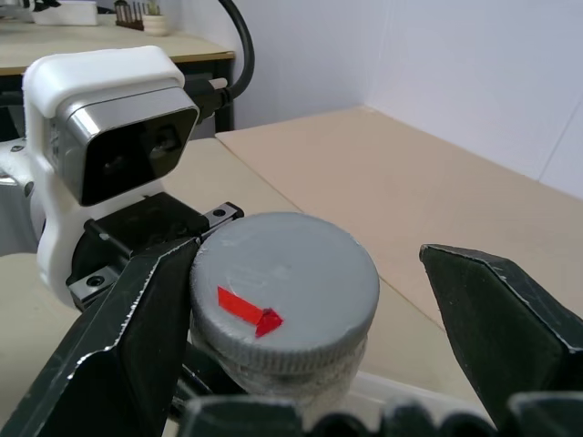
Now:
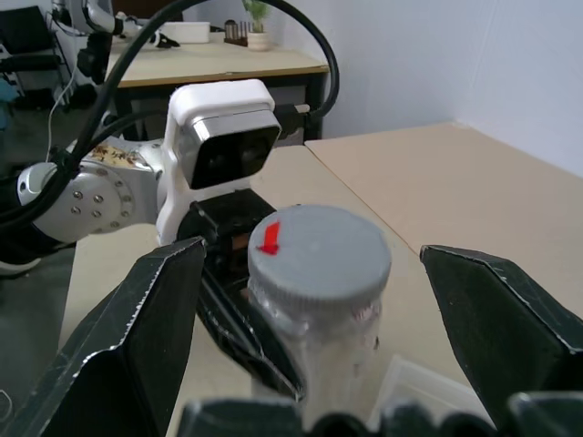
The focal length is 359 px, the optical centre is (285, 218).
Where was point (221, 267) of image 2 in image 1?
hidden
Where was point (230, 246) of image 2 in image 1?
hidden
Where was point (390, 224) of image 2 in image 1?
[315, 217]
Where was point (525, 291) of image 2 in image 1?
on the gripper
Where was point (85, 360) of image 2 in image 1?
on the gripper
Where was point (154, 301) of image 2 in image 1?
on the gripper
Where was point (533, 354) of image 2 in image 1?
on the gripper
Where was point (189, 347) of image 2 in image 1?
on the gripper
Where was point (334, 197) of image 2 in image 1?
[254, 192]
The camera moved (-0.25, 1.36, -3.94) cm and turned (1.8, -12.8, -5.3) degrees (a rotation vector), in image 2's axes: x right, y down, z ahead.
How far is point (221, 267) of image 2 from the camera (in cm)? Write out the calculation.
Match in image 1: hidden, so can't triangulate
Estimated depth ~ 17.6 cm
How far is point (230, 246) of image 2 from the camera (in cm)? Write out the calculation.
Match in image 1: hidden, so can't triangulate
Estimated depth ~ 17.5 cm
